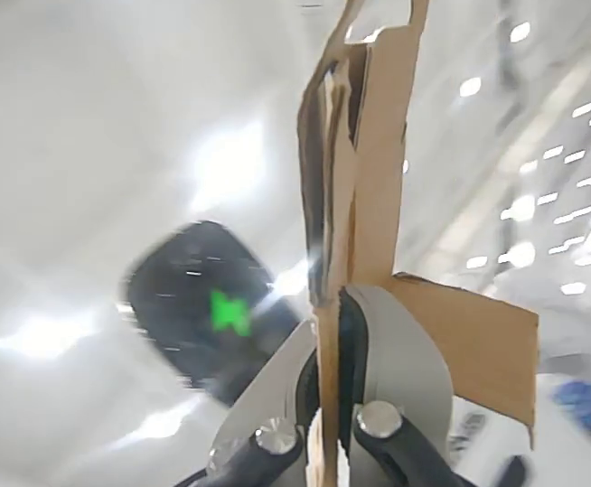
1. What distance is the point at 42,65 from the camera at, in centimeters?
339 cm.
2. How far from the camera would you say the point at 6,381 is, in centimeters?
368 cm.
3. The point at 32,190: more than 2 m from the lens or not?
Yes.
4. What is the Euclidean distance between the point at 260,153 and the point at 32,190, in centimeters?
217 cm.
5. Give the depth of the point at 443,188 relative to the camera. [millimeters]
6344 mm.
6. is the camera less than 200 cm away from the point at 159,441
No.
